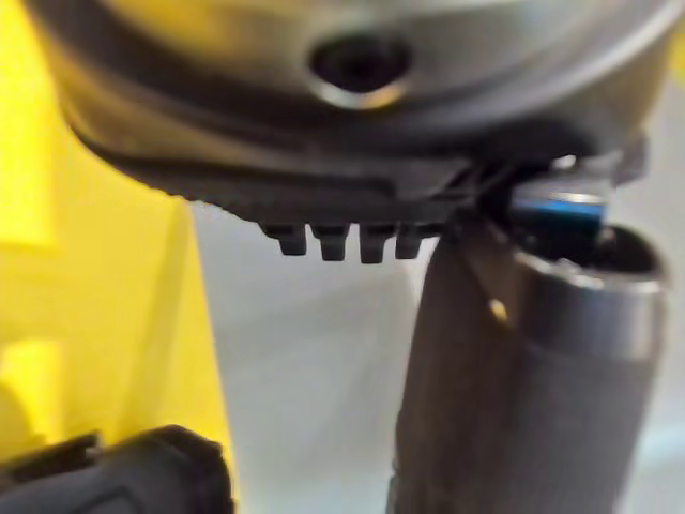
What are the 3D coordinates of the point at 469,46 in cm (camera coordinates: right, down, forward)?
(1.5, -2.9, 4.1)

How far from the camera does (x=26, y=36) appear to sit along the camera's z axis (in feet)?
0.751

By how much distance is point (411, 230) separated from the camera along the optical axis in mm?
100

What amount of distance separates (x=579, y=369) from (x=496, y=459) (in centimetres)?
2.1

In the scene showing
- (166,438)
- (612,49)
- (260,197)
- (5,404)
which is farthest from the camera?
(166,438)

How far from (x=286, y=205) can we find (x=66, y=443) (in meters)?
0.198

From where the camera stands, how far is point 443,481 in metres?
0.063

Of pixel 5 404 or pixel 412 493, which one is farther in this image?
pixel 5 404

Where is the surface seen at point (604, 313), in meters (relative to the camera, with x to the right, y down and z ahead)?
(0.030, 0.005, 0.039)

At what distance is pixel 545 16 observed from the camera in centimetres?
3.7

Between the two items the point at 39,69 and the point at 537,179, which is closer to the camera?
the point at 537,179

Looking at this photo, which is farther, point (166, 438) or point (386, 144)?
point (166, 438)

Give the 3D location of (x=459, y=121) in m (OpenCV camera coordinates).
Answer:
(0.015, -0.022, 0.046)

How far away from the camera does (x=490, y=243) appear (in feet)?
0.161

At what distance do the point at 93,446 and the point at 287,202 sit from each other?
0.196 meters

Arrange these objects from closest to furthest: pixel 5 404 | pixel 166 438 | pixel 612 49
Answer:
pixel 612 49 → pixel 5 404 → pixel 166 438

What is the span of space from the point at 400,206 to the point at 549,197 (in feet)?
0.081

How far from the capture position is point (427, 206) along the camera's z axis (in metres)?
0.061

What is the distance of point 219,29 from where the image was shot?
4.0 centimetres

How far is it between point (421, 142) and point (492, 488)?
58 millimetres

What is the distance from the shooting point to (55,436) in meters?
0.176

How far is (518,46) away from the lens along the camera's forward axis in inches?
1.57
